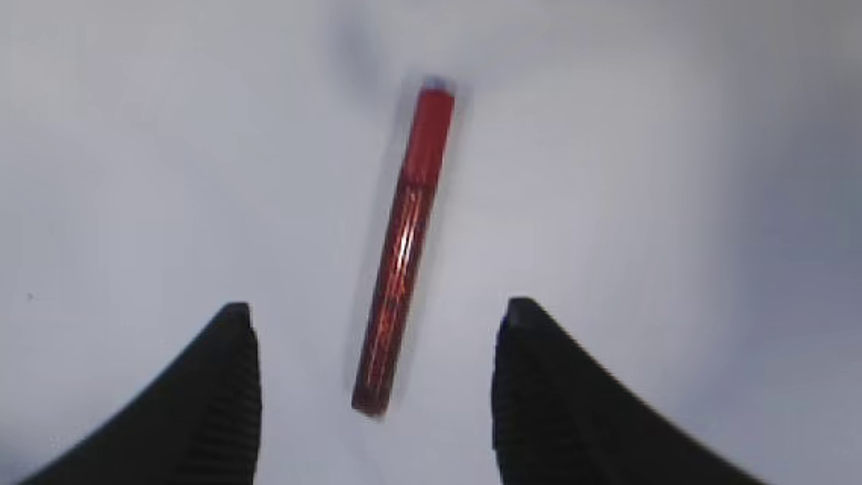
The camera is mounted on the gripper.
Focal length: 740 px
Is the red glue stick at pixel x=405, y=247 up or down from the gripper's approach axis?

Down.

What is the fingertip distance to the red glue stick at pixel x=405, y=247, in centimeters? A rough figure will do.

About 14 cm.

